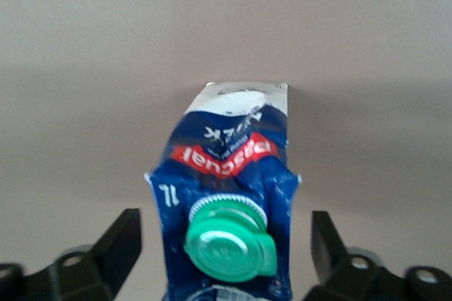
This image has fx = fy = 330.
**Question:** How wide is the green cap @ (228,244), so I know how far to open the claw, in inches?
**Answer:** 1.2 in

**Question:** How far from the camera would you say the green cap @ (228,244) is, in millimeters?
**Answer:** 112 mm

